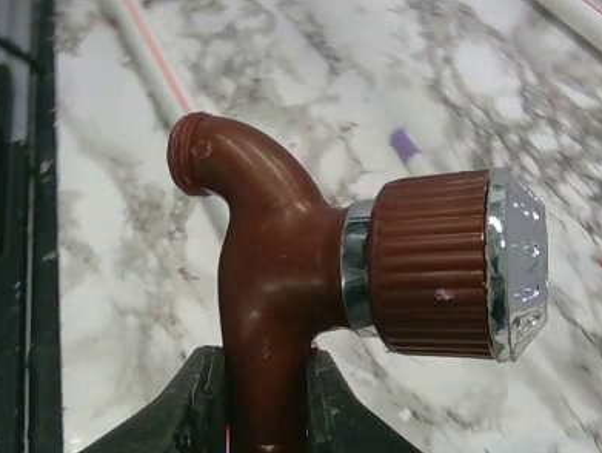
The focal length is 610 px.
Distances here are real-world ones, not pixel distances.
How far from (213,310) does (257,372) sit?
22.9cm

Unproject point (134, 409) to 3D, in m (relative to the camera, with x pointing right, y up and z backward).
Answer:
(-0.087, -0.096, -0.307)

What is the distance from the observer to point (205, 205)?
0.405 m

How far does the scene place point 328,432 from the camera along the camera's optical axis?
9.0 cm

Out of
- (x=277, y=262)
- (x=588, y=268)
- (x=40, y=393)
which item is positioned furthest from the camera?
(x=588, y=268)

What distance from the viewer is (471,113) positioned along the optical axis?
1.606ft

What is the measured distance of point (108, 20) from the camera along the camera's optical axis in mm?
554

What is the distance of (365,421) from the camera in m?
0.094

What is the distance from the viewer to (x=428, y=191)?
11.9 centimetres

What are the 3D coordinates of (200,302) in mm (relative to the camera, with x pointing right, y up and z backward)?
(-59, -45, -354)

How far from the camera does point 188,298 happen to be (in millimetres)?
357

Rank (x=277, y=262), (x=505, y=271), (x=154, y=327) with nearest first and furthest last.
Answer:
(x=505, y=271) → (x=277, y=262) → (x=154, y=327)

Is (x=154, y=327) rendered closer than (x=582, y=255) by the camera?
Yes

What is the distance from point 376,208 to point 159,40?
466mm

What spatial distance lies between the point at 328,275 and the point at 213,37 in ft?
1.521

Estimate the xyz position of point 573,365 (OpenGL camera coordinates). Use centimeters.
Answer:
(15.5, -7.9, -33.8)

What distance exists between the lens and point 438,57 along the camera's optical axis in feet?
1.769

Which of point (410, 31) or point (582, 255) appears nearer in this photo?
point (582, 255)

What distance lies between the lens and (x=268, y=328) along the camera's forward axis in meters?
0.127

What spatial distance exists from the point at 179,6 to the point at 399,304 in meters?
0.528

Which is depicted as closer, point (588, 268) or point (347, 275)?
point (347, 275)

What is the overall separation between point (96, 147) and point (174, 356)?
0.617 ft

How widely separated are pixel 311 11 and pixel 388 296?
0.513 metres
